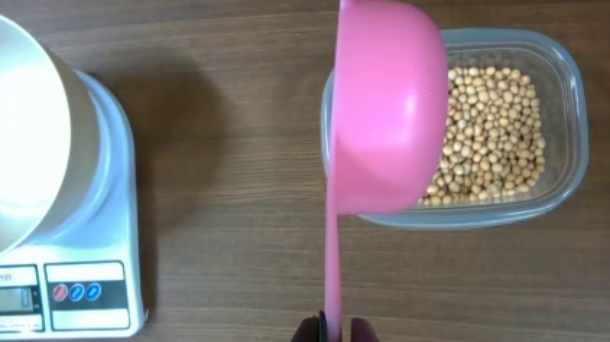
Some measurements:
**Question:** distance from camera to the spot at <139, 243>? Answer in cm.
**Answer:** Somewhere near 38.9 centimetres.

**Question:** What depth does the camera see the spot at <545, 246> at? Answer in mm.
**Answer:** Somewhere near 336 millimetres.

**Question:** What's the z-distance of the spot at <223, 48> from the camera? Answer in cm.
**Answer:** Somewhere near 38.6 centimetres.

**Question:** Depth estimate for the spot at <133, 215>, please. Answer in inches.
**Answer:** Around 14.8 inches.

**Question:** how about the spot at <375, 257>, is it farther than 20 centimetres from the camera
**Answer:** yep

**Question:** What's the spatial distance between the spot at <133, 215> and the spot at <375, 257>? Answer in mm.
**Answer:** Roughly 190 millimetres in a straight line.

